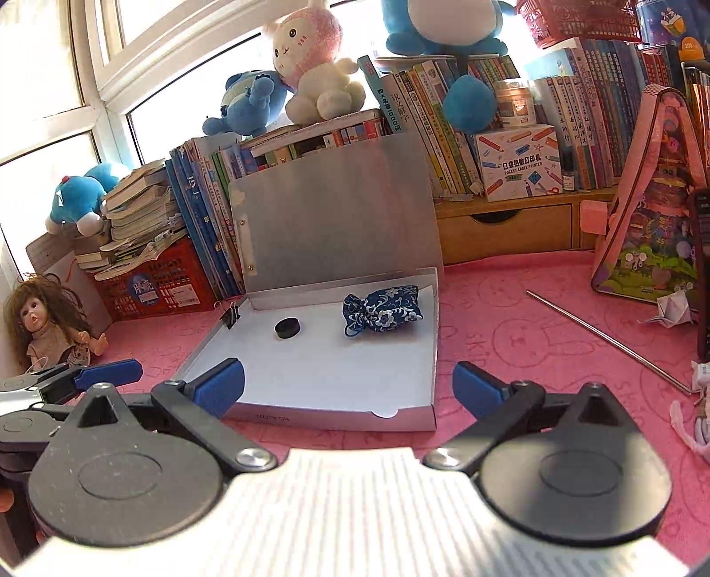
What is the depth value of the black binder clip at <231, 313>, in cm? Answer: Approx. 47.1cm.
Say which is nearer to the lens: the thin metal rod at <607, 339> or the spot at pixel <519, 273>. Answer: The thin metal rod at <607, 339>.
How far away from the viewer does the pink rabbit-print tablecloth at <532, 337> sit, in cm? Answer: Approx. 30.7cm.
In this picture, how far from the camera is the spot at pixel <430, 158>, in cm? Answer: Approx. 47.7cm.
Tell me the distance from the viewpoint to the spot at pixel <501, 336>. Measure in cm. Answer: Approx. 32.5cm.
